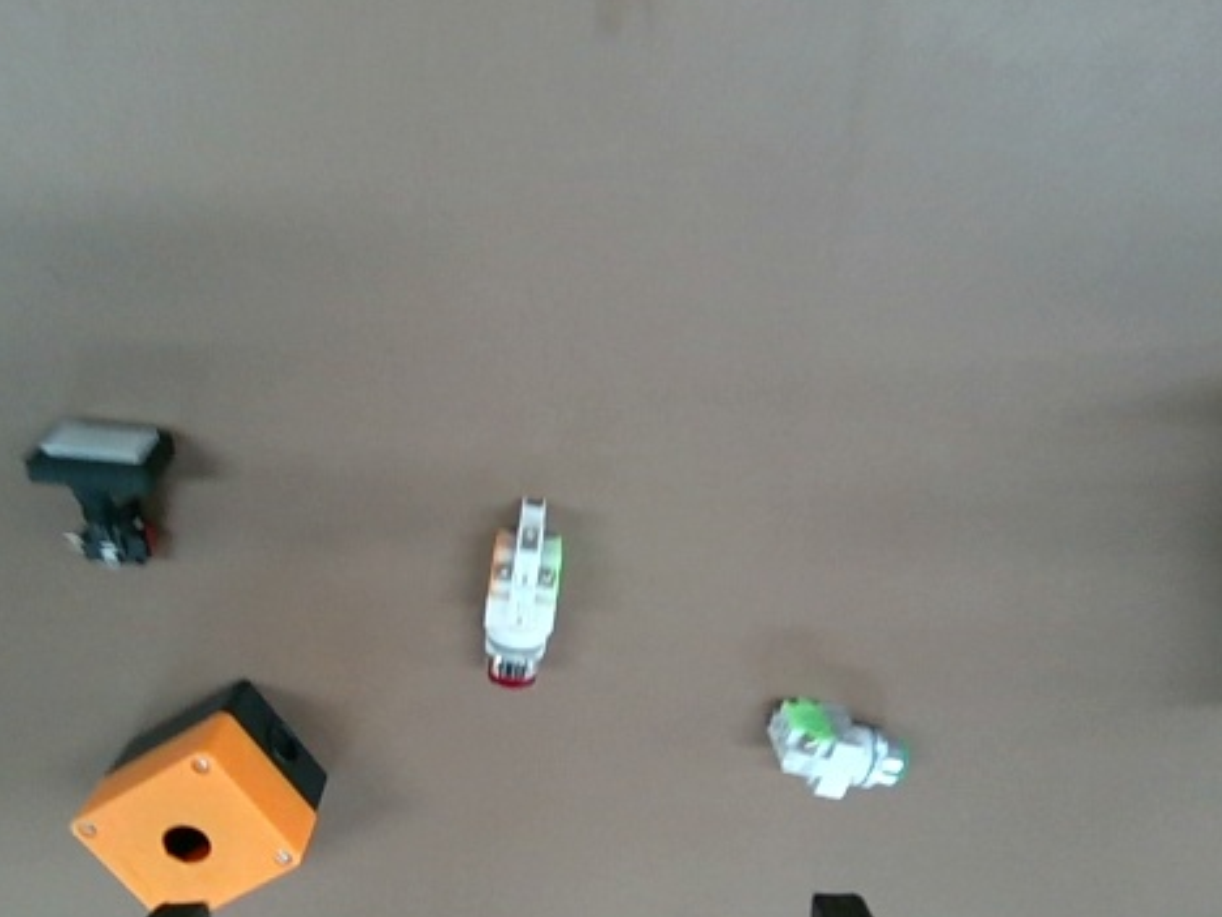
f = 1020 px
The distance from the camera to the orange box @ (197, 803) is 17.3 inches.
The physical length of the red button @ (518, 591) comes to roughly 3.3 inches.
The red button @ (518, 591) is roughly 1.2 inches across.
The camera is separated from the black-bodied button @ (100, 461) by 16.2 inches.
